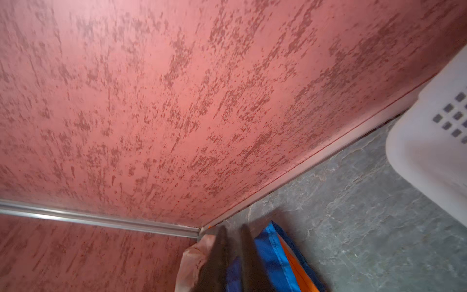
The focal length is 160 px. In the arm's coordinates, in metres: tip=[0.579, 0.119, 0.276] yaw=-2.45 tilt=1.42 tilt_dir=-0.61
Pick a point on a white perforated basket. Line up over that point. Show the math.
White perforated basket: at (424, 159)
Going straight down, the gripper lands at: (426, 274)
Offset right in the image ~ 0.078 m
Offset up in the image ~ 0.060 m
Image right, in the arm's axes = (cos(yaw), sin(yaw)) = (cos(-2.45), sin(-2.45)) = (-0.770, -0.638)
Image up, in the arm's axes = (-sin(yaw), cos(yaw)) = (0.638, -0.770)
Move = offset right * image right + offset up * image up = 0.078 * (-0.770, -0.638) + 0.060 * (0.638, -0.770) = (-0.022, -0.096) m
Goal = tip + move = (0.579, 0.119) + (-0.022, -0.096) = (0.557, 0.023) m
Length of the move = sqrt((-0.022)**2 + (-0.096)**2) = 0.098 m
Lined up before moving (within 0.02 m)? 0.098 >= 0.02, so no
